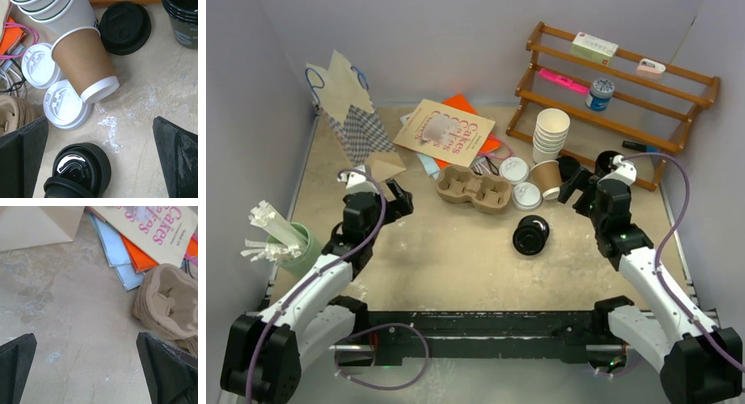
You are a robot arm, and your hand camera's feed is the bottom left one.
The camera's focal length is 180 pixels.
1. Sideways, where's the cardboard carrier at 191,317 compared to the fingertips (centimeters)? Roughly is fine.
Maybe 15 centimeters right.
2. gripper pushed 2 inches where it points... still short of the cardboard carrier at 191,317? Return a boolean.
True
